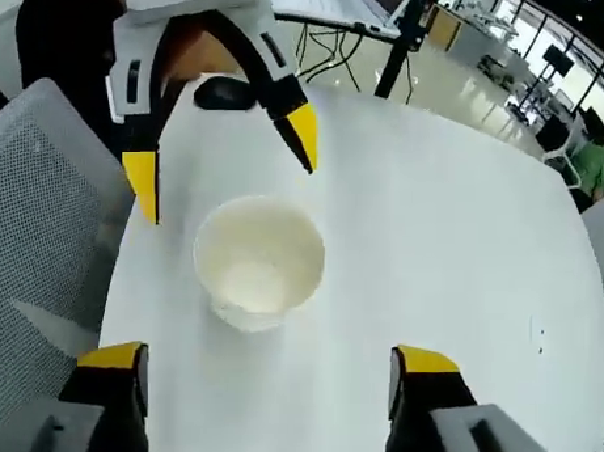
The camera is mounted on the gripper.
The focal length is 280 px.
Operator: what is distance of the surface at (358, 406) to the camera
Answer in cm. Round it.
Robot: Approximately 22 cm.
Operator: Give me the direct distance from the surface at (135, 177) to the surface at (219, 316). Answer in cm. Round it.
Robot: Approximately 15 cm.
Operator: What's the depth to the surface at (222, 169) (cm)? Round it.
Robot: Approximately 32 cm.
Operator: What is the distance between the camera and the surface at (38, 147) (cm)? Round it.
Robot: Approximately 18 cm.
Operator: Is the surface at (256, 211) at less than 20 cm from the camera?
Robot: Yes.
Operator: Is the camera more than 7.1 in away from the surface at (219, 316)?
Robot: Yes.
